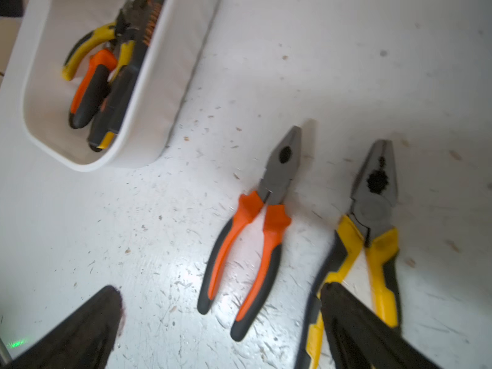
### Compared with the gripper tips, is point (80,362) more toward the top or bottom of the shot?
bottom

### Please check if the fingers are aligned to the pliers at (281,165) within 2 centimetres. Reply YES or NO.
NO

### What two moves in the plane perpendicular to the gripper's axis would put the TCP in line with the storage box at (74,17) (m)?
0.18 metres left / 0.14 metres up

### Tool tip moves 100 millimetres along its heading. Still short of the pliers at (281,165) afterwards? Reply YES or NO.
NO

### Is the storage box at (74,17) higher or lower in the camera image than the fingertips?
higher

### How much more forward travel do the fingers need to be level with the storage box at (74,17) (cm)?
24 centimetres

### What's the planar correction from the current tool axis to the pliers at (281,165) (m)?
0.05 metres right / 0.03 metres up

